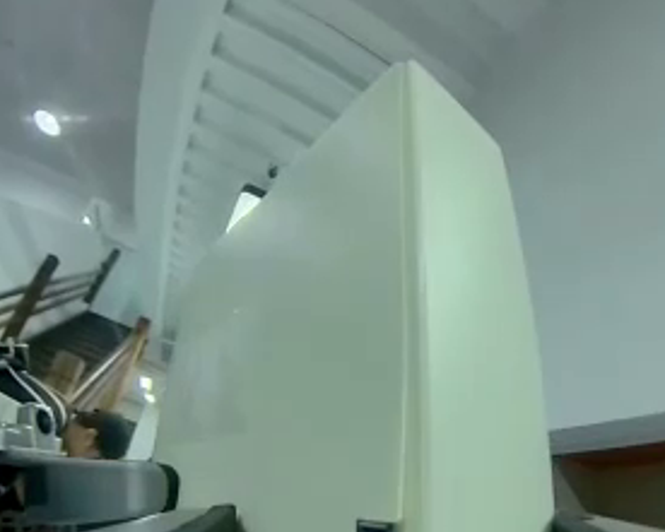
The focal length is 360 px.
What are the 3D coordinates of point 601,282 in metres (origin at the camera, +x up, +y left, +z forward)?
(-0.017, -0.466, 0.533)

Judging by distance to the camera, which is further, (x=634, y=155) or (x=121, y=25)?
(x=121, y=25)

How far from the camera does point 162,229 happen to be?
2.88m

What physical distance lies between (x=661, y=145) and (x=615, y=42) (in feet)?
1.57

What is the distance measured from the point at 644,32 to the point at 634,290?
0.74m

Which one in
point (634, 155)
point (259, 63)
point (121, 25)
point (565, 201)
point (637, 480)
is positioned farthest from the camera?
point (121, 25)

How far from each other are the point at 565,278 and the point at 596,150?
322 millimetres

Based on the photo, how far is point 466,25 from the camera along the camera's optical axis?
1.40m

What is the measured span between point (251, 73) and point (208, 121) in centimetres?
46.7

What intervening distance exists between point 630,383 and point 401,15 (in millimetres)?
1579

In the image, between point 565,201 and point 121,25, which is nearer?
point 565,201

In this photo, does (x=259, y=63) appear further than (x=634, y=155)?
Yes

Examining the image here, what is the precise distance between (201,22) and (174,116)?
0.57 meters

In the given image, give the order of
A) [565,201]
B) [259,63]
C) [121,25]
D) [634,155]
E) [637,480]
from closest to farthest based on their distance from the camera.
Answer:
[637,480] < [634,155] < [565,201] < [259,63] < [121,25]

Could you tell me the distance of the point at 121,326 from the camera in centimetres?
557.4

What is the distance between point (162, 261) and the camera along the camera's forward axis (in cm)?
333.8

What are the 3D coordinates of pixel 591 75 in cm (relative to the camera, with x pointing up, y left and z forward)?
(54.2, -67.0, 79.7)

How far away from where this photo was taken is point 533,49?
3.793 ft

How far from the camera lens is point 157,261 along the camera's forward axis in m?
3.31

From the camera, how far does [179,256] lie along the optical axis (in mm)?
3497

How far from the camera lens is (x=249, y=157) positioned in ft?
7.67

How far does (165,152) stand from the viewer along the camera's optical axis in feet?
7.17

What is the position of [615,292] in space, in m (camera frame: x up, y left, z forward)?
(-0.031, -0.470, 0.499)
